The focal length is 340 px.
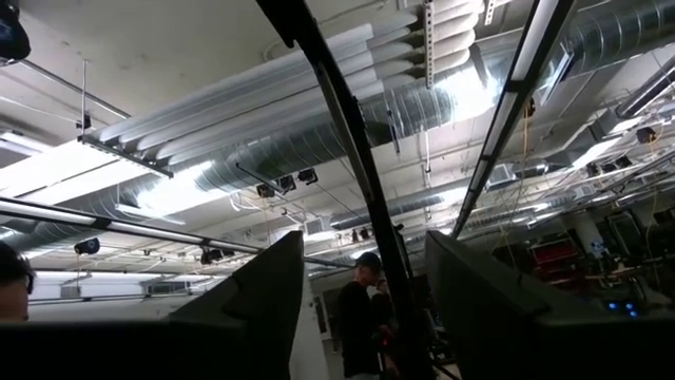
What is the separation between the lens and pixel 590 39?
7.733 ft

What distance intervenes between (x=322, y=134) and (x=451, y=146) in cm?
240.0

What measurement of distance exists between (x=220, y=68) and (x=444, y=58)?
1.53m

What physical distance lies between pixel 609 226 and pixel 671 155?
1.34m

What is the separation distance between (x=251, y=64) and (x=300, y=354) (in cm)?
479.7

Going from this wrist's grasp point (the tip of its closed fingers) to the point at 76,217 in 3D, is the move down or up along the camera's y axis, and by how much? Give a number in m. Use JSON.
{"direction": "down", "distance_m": 0.191}

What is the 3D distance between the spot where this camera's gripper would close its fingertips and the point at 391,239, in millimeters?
600

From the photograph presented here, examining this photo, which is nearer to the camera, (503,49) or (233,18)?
(233,18)

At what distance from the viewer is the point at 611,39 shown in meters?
2.36

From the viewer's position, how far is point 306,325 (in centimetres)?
589.6

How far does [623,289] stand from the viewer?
5.04 meters

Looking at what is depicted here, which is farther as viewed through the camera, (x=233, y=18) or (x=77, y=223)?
(x=77, y=223)

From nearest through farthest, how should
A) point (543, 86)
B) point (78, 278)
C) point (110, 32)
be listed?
1. point (110, 32)
2. point (543, 86)
3. point (78, 278)

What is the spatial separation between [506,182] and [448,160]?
3.660 feet

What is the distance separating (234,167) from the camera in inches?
113.80

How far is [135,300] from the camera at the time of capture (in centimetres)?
602.5

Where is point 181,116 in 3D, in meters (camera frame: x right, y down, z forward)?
(-0.926, -0.424, 2.050)

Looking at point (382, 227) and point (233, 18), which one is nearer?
point (382, 227)

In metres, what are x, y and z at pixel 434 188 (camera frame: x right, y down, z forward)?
(1.564, 0.019, 5.453)

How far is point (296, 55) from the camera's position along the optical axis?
5.947ft

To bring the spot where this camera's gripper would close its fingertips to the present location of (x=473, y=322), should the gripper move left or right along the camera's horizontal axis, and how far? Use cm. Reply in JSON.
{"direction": "right", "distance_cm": 2.1}

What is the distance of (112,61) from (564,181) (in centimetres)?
652.5

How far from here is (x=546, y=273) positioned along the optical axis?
5.73m

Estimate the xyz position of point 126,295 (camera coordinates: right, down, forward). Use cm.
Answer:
(-365.4, 187.7, 590.7)

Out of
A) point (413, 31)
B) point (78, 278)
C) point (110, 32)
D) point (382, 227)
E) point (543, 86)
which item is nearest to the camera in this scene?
point (382, 227)

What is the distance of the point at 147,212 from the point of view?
3.23 meters

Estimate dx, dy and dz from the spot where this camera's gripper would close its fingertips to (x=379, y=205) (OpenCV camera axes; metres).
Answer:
(0.081, 0.020, 0.614)
